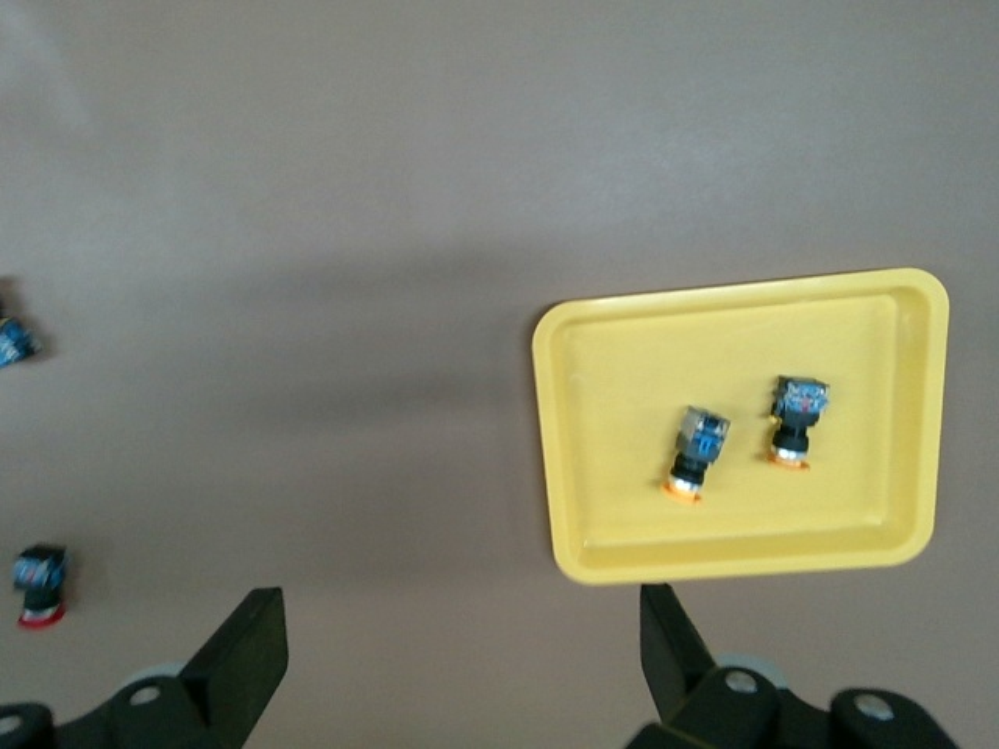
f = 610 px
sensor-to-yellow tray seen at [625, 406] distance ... 54.5 centimeters
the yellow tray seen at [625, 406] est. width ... 33.9 centimeters
